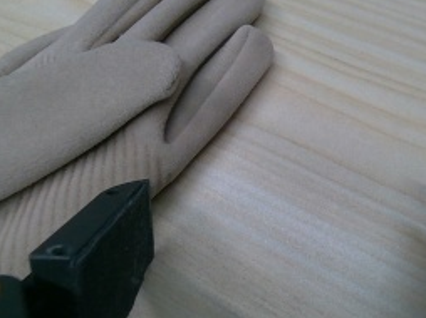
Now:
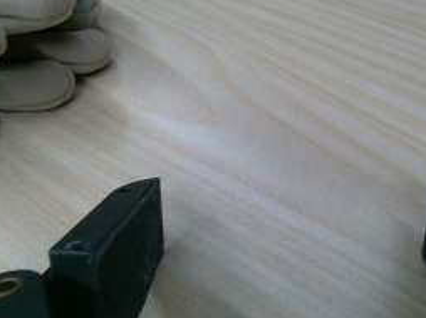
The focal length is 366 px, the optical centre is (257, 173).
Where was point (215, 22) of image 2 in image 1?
out of view
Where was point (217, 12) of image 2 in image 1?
out of view
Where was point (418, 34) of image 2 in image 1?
out of view
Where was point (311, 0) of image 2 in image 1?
out of view
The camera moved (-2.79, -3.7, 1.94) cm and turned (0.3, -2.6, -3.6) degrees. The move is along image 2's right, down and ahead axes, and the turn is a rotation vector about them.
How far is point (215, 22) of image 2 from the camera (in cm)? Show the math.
Same point in image 1: out of view, so can't triangulate
Estimated depth: about 15.4 cm
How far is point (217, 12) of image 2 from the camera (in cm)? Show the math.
Same point in image 1: out of view, so can't triangulate
Estimated depth: about 15.7 cm
